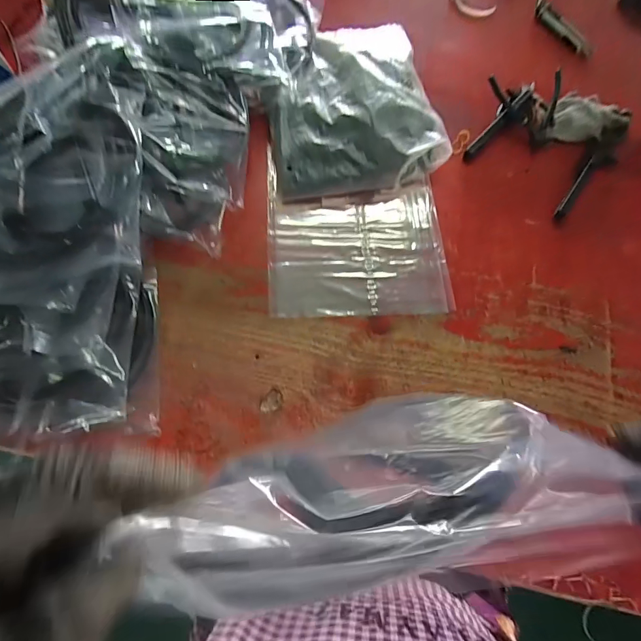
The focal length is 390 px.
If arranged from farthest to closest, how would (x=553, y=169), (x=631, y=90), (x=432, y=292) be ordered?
(x=631, y=90) > (x=553, y=169) > (x=432, y=292)

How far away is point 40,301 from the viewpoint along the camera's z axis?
0.43m

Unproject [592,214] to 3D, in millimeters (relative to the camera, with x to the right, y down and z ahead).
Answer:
(434, -168, 623)

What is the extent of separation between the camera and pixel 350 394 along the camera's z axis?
49.8 cm

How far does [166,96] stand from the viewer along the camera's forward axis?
0.56 metres

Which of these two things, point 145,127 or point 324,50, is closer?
point 145,127

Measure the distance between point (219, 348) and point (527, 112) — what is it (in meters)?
0.65

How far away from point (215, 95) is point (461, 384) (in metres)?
0.57

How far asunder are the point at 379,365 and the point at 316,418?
0.11 meters

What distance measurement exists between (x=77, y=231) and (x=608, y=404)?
699 mm

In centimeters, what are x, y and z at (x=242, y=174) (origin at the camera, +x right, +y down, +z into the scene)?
(-11.9, -22.3, 59.3)

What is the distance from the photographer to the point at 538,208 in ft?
2.00

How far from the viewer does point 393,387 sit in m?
0.51

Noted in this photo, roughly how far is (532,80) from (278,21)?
483mm

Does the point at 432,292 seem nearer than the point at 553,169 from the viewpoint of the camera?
Yes

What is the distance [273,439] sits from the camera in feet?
1.55

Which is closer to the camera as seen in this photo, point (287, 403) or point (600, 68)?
point (287, 403)

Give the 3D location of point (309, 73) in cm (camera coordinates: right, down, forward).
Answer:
(-1.9, -41.5, 65.5)

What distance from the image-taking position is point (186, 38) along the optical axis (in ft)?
1.92

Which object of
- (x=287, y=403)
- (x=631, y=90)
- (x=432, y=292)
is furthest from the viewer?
(x=631, y=90)

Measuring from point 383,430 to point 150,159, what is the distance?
457mm

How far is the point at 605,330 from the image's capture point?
543mm

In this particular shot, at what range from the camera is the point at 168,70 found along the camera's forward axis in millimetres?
573
